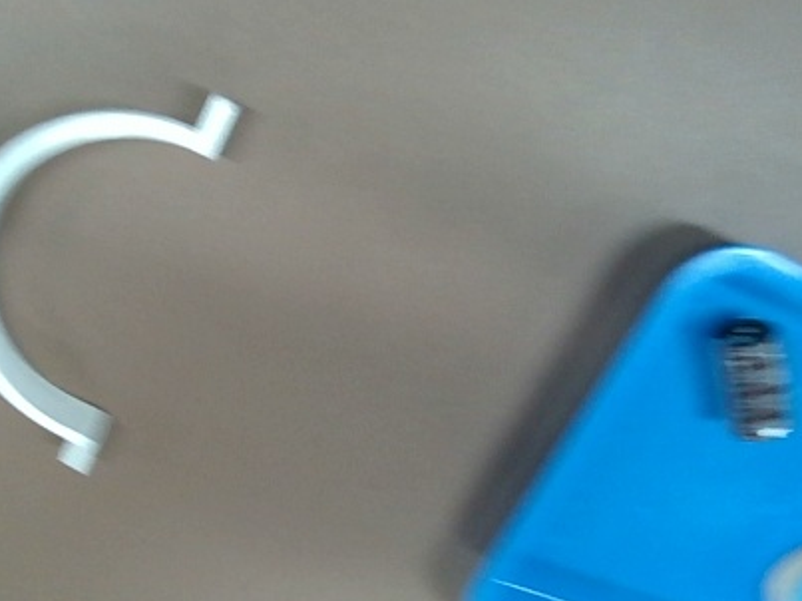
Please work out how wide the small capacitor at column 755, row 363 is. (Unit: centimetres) around 3.2 cm
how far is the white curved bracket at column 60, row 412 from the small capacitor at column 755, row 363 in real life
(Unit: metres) around 0.354 m
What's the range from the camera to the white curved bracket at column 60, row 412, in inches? around 15.3 in
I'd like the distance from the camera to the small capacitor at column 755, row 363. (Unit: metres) around 0.391 m
